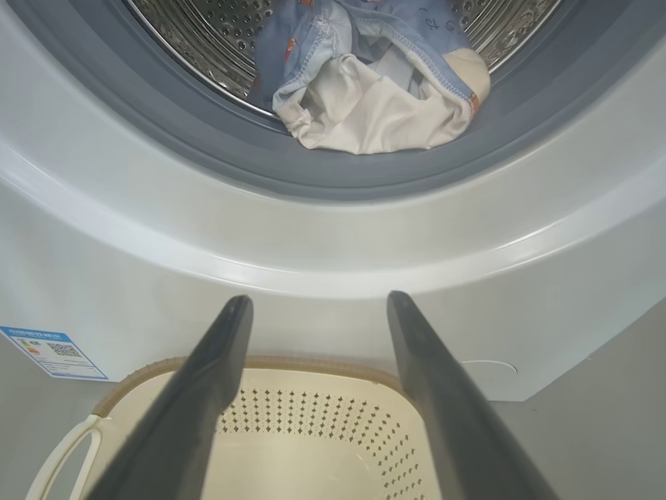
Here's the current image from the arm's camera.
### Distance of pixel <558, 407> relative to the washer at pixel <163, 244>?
Around 503 mm.

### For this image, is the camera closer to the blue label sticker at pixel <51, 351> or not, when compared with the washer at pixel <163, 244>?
Nope

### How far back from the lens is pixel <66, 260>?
Pixel <66, 260> sits about 231 mm away.

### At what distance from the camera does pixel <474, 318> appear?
Roughly 283 mm.

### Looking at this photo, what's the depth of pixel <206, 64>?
That's 228 mm.

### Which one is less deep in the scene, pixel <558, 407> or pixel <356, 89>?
Should be pixel <356, 89>.

